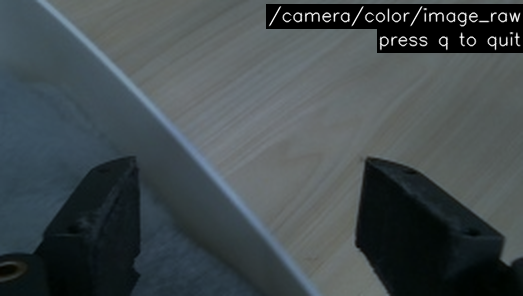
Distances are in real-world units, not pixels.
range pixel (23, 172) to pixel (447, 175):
25.2 centimeters.
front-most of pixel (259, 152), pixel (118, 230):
Pixel (118, 230).
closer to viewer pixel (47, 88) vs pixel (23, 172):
Pixel (23, 172).
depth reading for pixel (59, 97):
23.4 centimeters.
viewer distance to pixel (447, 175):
29.6 centimeters.
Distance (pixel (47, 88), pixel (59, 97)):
1.0 centimeters.
